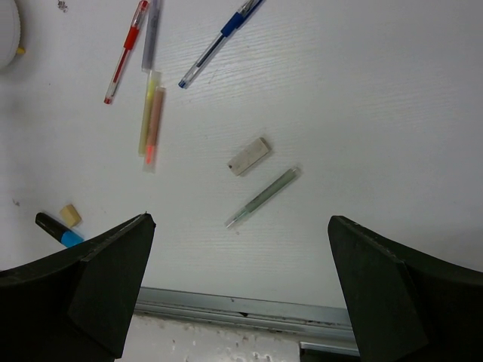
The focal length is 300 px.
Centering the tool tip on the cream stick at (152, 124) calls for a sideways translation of 119 millimeters to the left.
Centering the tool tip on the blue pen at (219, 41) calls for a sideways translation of 24 millimeters to the left.
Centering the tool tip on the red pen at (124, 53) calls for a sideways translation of 158 millimeters to the left.
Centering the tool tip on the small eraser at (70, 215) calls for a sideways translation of 277 millimeters to the left.
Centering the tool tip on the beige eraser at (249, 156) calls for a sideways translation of 11 millimeters to the right.
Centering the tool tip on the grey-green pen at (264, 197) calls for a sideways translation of 30 millimeters to the right.
